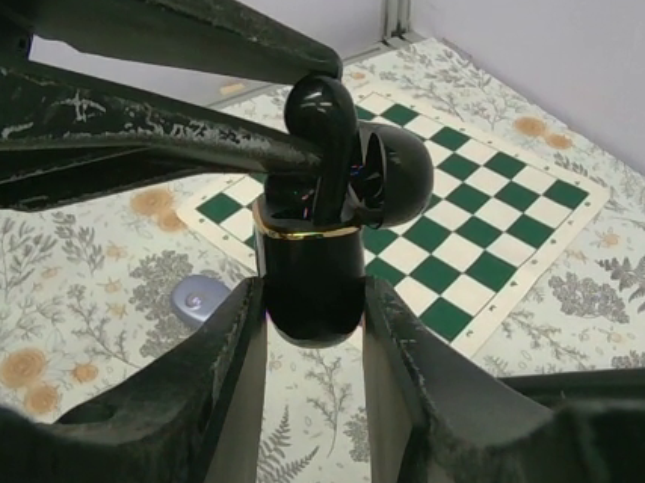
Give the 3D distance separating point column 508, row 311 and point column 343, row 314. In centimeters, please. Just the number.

48.2

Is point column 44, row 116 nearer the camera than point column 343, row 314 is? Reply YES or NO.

YES

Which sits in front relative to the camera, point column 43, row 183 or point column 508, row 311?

point column 43, row 183

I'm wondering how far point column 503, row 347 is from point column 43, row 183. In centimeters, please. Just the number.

48.2

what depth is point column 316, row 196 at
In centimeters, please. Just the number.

13.6

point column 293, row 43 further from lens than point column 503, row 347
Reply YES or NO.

NO

